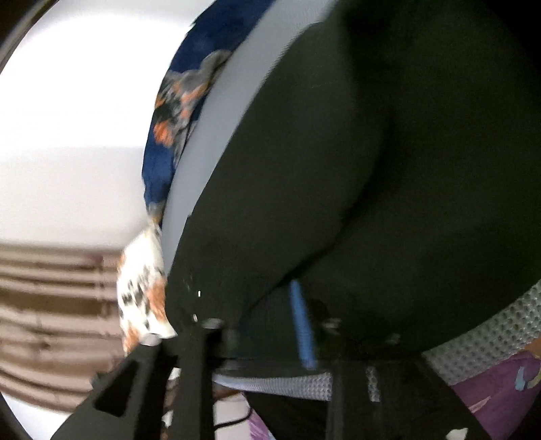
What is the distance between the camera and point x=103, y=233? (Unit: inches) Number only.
32.5

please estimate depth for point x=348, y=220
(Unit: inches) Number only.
5.0

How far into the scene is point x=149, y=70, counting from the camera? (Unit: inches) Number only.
13.9

